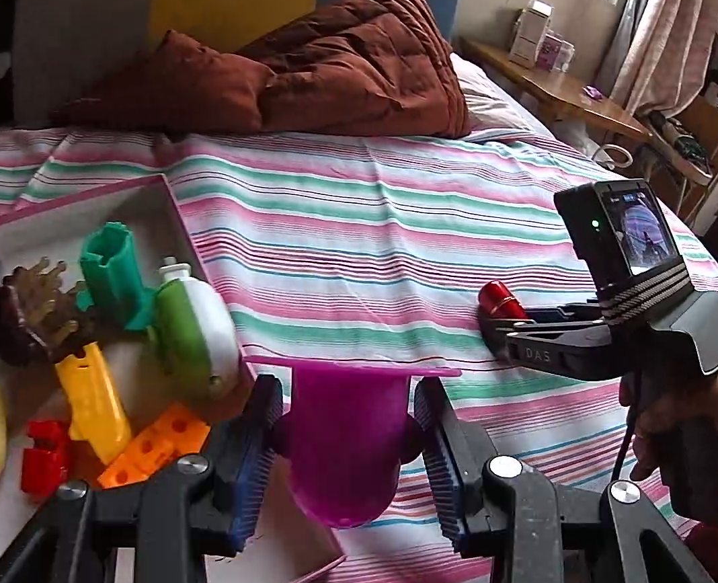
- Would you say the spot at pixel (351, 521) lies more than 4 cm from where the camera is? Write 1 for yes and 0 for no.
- 1
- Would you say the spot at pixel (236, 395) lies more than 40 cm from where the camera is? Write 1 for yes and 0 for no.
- 0
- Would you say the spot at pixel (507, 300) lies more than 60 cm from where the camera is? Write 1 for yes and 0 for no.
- 0
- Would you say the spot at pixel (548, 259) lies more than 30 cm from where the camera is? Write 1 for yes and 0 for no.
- 1
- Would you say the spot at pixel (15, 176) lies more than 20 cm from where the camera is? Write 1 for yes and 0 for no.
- 1
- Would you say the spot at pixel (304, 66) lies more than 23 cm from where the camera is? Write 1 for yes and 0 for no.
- 1
